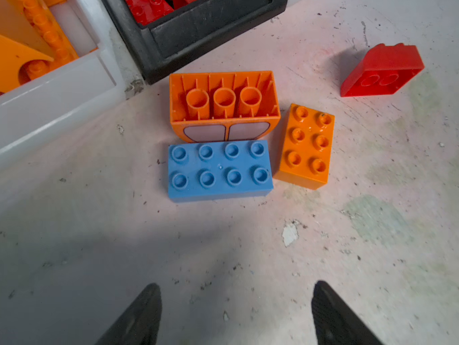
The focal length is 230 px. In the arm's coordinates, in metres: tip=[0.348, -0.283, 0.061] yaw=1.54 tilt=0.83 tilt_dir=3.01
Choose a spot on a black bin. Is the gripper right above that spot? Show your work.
Black bin: pixel (211, 25)
Spot straight below the gripper: (228, 273)
Offset right in the picture ≈ -0.016 m
Offset up in the picture ≈ 0.145 m
Picture right, in the arm's axes = (cos(yaw), sin(yaw)) = (cos(1.54), sin(1.54)) = (0.031, 1.000)
Picture up, in the arm's axes = (-sin(yaw), cos(yaw)) = (-1.000, 0.031)
Move = offset right × picture right + offset up × picture up = -0.016 × (0.031, 1.000) + 0.145 × (-1.000, 0.031) = (-0.145, -0.012) m
New position = tip + move = (0.348, -0.283) + (-0.145, -0.012) = (0.203, -0.295) m
Length of the move = √((-0.145)² + (-0.012)²) = 0.145 m
Lined up (within 0.02 m)? 0.145 ≥ 0.02, so no
